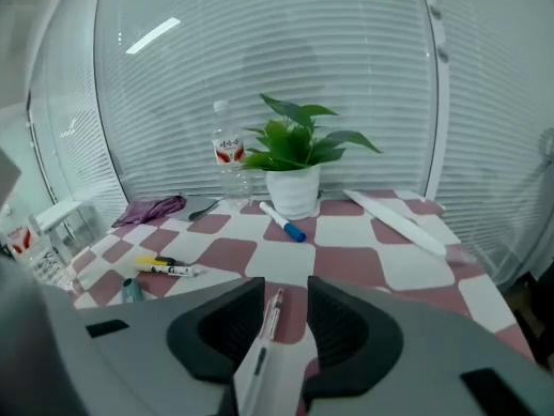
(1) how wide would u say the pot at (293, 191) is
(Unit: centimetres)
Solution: 8.1 cm
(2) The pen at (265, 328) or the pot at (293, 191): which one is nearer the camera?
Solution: The pen
